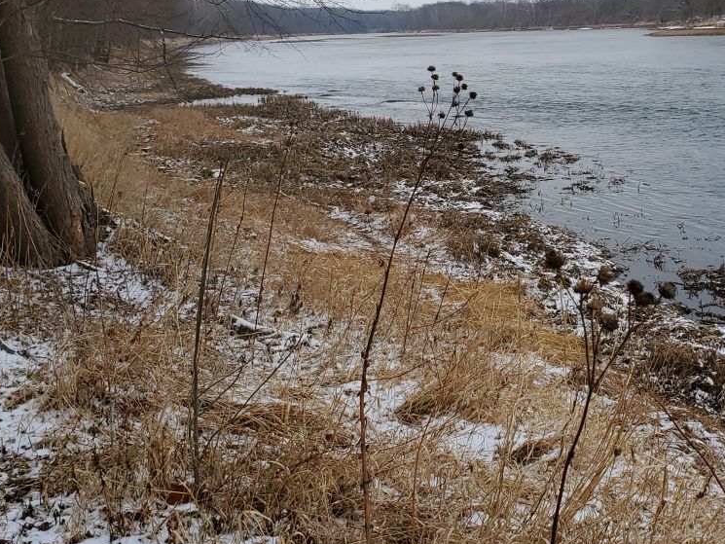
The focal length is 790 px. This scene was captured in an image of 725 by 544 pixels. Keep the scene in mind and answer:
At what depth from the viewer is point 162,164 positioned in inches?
604

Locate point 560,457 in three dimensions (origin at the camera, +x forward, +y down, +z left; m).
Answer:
(3.59, 0.83, -0.89)

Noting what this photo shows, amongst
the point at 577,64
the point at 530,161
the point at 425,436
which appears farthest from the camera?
the point at 577,64

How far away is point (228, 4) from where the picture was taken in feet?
19.9

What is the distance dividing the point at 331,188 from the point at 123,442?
11.4m

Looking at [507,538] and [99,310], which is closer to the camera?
[507,538]

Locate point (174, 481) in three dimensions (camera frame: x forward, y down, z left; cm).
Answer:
(343, 81, 72)

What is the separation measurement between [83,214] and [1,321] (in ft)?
5.83

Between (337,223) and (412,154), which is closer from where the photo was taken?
(337,223)

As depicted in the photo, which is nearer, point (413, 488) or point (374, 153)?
point (413, 488)

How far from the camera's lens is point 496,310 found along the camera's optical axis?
765 centimetres

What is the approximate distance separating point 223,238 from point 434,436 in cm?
466

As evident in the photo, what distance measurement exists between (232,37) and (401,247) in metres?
5.71

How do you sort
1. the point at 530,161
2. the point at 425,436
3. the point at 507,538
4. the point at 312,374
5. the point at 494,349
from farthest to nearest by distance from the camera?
the point at 530,161 → the point at 494,349 → the point at 312,374 → the point at 425,436 → the point at 507,538

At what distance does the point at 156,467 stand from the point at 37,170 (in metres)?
3.58

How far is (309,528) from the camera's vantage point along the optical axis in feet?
10.4

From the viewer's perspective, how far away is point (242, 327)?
5.49 m

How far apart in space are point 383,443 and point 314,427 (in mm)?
334

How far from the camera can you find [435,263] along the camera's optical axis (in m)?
10.1

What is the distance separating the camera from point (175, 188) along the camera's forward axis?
1205 cm

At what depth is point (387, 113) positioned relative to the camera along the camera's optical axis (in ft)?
90.9

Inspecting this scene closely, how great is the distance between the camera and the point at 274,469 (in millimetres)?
3453

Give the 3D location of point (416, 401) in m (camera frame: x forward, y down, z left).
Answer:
(4.56, 0.71, -0.32)
